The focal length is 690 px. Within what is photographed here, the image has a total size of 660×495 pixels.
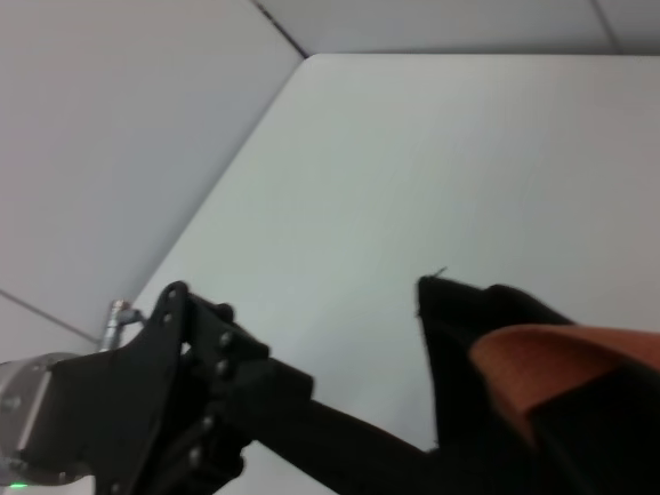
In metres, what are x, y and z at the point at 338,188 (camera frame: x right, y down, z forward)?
(0.008, -0.054, 0.629)

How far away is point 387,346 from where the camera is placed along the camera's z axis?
1.599 feet

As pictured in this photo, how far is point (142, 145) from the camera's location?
2.493ft

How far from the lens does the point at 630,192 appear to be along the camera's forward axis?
0.43 m

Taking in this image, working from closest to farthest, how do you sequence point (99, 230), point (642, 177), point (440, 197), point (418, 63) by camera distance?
point (642, 177), point (440, 197), point (418, 63), point (99, 230)

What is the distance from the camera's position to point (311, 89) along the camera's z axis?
0.76 m

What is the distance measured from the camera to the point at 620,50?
1.670ft

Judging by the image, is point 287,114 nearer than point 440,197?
No

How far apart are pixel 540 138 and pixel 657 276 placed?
0.497ft

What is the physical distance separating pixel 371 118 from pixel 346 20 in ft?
0.38

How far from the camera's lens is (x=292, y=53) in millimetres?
844

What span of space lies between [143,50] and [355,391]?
45.1 centimetres

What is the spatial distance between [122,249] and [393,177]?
34.6cm

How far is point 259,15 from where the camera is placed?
2.644 ft

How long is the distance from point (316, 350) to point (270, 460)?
0.09 m

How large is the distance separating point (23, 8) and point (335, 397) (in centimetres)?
47.0

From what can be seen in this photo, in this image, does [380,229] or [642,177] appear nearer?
[642,177]

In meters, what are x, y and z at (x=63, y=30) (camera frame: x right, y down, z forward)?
(-0.259, -0.211, 0.686)

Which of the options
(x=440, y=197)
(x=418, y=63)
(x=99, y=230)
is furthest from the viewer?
(x=99, y=230)

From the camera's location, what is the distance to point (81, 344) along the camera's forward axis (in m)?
0.77

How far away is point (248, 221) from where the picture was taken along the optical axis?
693 mm

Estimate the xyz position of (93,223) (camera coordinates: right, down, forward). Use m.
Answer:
(-0.254, -0.026, 0.749)
